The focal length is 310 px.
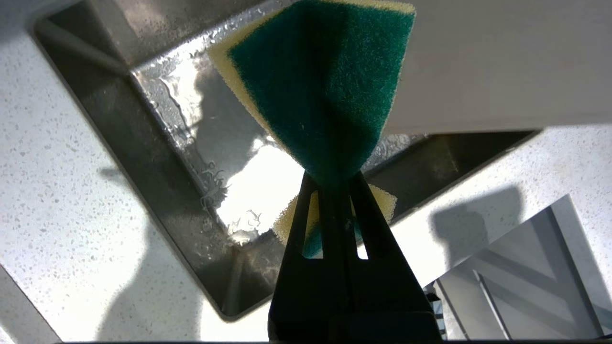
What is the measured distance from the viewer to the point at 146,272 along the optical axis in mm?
356

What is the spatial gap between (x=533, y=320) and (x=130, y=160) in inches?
35.13

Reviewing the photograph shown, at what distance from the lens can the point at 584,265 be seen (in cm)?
50.1

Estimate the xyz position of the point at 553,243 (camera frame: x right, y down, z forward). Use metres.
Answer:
(0.429, 0.117, 0.528)

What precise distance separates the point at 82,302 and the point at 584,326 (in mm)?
807

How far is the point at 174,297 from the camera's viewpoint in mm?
365

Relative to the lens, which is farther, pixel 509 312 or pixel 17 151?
pixel 509 312

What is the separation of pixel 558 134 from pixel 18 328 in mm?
731

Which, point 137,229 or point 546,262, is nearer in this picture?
point 137,229

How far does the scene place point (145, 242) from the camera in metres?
0.353

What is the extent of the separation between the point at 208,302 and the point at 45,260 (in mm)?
182

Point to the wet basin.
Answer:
[201, 158]

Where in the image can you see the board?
(501, 67)

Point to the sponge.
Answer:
(320,91)

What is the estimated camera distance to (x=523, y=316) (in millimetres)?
748

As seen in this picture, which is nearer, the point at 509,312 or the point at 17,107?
the point at 17,107

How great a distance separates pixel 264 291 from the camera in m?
0.408

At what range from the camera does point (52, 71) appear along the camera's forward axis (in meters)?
0.325

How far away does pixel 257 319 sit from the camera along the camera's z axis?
38.3 cm

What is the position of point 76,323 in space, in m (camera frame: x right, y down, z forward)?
(-0.259, 0.168, 0.349)
